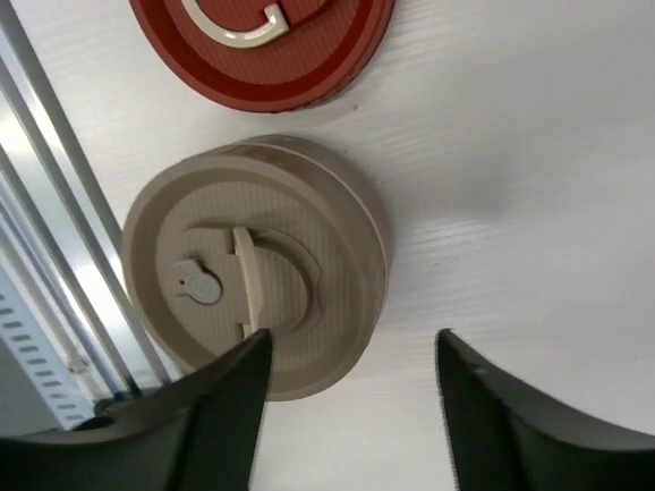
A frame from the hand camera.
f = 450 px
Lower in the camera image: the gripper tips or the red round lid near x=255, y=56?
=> the gripper tips
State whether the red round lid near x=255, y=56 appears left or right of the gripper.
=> left
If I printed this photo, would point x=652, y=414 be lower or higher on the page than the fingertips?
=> lower
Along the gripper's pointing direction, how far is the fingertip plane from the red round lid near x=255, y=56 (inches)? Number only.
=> 4.8
